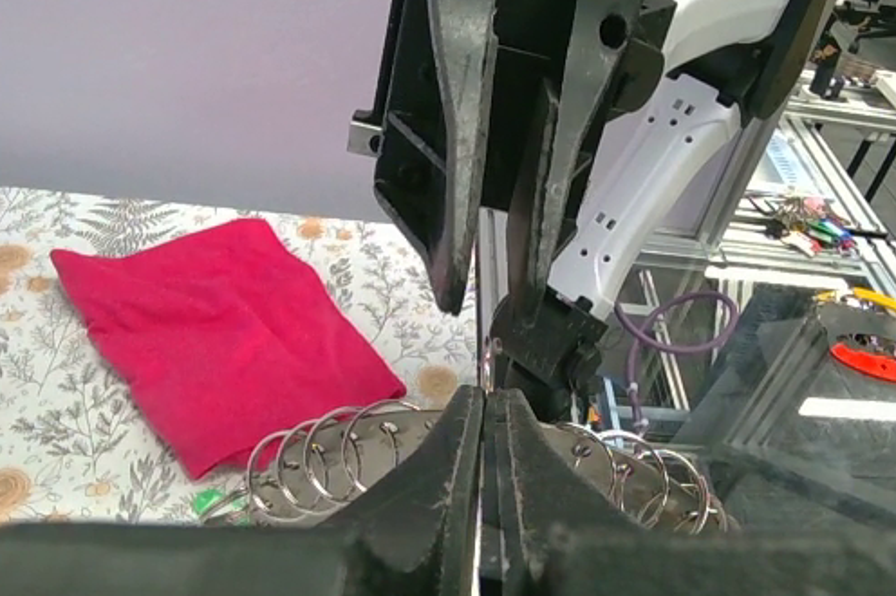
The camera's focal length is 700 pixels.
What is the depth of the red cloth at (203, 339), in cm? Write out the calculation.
Actual span ≈ 20.7 cm
Edges: (132, 389), (307, 267)
Apparent span = √((307 − 132)² + (389 − 267)²) = 213 px
Depth = focal length × actual span ÷ apparent span = 700 × 20.7 ÷ 213 = 68.0 cm
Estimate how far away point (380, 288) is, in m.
0.751
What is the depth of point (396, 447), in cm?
61.4
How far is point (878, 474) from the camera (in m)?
0.683
